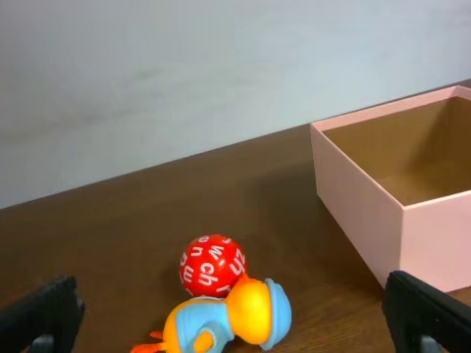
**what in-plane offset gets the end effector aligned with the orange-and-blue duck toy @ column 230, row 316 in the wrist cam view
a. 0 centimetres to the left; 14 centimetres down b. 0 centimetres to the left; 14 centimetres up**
a. 0 centimetres to the left; 14 centimetres down

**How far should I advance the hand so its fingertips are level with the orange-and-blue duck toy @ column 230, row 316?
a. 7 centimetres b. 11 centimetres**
b. 11 centimetres

